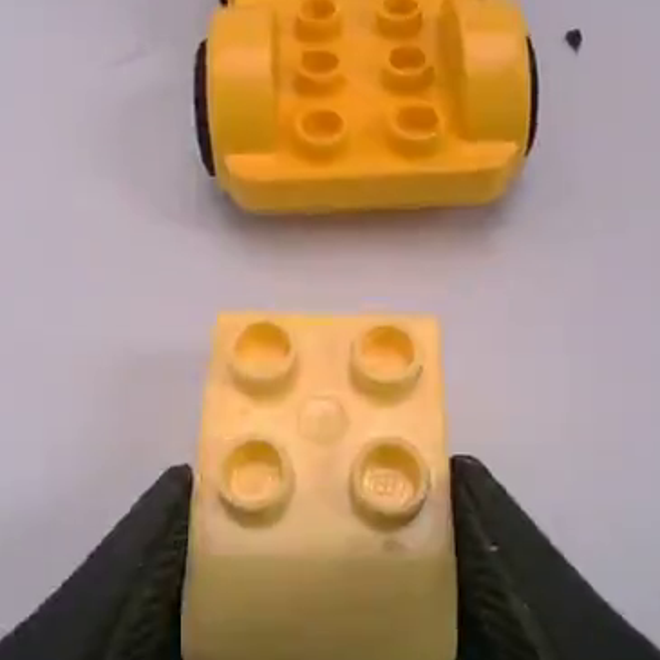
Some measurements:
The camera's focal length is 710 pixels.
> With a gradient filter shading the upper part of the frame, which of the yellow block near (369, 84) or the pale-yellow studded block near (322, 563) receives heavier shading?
the yellow block
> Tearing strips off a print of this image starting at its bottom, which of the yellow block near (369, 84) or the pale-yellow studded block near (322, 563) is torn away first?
the pale-yellow studded block
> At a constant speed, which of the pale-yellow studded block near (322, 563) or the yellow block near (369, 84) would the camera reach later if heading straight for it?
the yellow block
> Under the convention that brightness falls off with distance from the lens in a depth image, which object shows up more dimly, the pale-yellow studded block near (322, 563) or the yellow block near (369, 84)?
the yellow block
